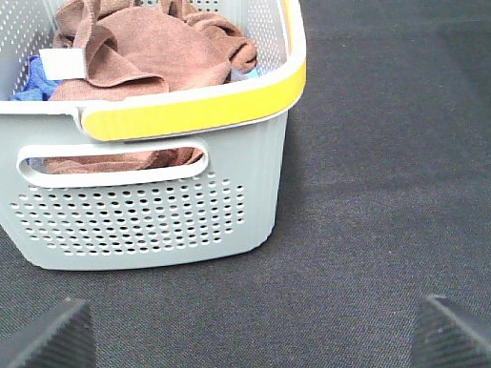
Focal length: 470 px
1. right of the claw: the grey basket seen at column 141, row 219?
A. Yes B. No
B
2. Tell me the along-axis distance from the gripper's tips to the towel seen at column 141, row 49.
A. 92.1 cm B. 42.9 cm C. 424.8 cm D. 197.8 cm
B
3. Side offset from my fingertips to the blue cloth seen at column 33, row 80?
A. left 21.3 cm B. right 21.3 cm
A
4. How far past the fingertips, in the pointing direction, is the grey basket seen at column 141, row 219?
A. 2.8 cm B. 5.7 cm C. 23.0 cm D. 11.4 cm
C
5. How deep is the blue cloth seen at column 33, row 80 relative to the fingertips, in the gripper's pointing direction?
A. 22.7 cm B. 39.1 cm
B
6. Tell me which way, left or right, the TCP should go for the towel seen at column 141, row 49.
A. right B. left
B
